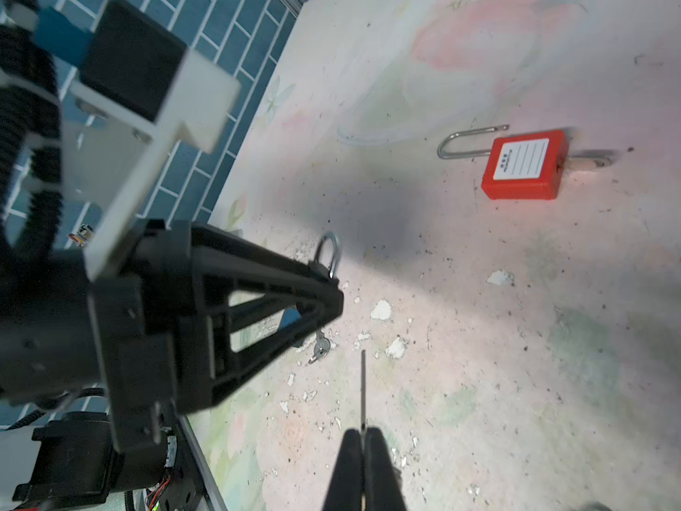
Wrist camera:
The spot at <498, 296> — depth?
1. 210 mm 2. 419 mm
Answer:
1. 210 mm
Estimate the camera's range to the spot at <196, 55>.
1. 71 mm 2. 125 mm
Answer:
2. 125 mm
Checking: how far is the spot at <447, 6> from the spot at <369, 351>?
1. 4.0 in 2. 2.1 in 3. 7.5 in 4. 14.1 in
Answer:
4. 14.1 in
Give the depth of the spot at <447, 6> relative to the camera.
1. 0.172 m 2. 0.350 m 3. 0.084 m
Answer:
2. 0.350 m
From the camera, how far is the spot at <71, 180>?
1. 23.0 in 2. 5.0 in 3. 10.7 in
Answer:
2. 5.0 in
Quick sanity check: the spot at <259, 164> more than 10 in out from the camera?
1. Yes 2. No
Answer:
1. Yes
